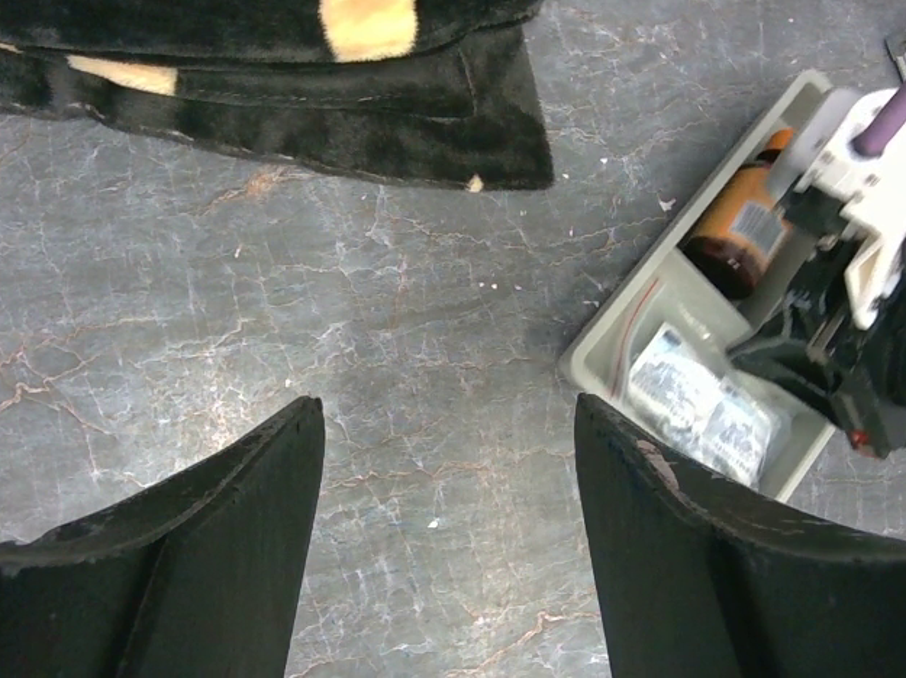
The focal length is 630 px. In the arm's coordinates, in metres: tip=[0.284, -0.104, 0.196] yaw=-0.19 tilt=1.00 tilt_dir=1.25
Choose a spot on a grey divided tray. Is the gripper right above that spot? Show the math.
Grey divided tray: at (664, 294)
Where the gripper would land: (379, 402)
Error right in the picture: about 0.157 m
Error up in the picture: about 0.060 m
Picture right, in the arm's axes = (cos(yaw), sin(yaw)) = (cos(-0.19), sin(-0.19)) = (0.982, -0.189)
Picture up, in the arm's axes = (-sin(yaw), cos(yaw)) = (0.189, 0.982)
Move = error right * picture right + error up * picture up = 0.157 * (0.982, -0.189) + 0.060 * (0.189, 0.982) = (0.166, 0.029) m
Target = tip + move = (0.284, -0.104) + (0.166, 0.029) = (0.450, -0.075) m
Distance to move = sqrt(0.166^2 + 0.029^2) = 0.169 m
Lined up (within 0.02 m)? 0.169 >= 0.02, so no
